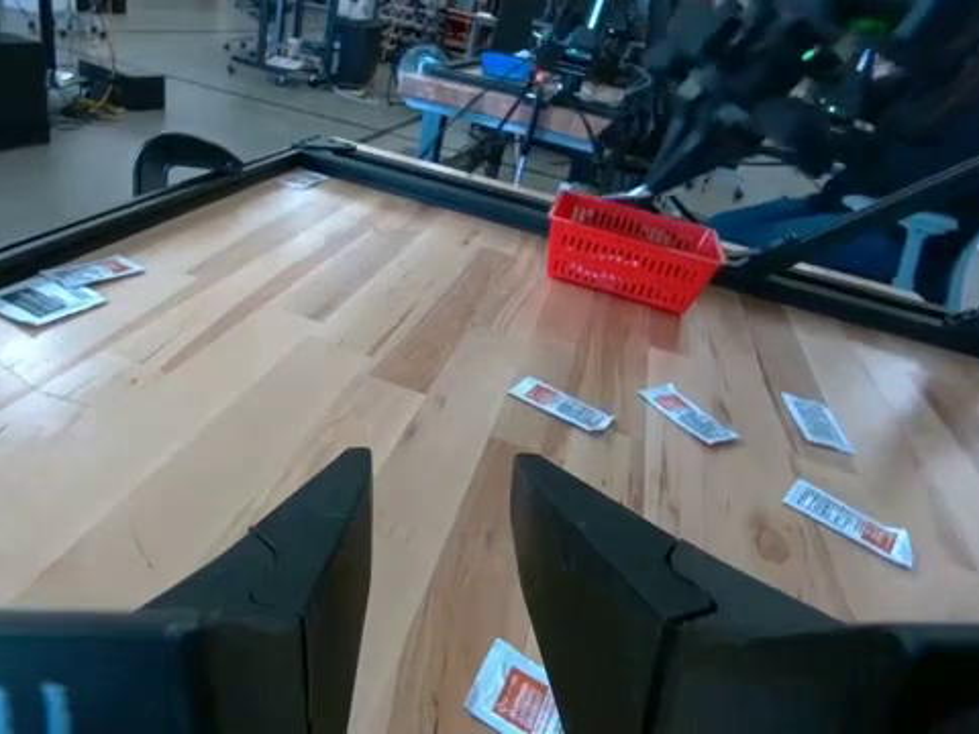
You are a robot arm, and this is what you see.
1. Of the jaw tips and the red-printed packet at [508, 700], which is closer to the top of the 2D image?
The jaw tips are closer to the top edge than the red-printed packet at [508, 700].
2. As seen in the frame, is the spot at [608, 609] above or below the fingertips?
In the frame, the spot at [608, 609] is below the fingertips.
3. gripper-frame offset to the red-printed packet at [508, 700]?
The gripper should go 3.1 cm right, 13.8 cm down and 8.8 cm forward.
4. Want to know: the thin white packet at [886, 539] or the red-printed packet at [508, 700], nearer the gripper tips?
The closer one is the red-printed packet.
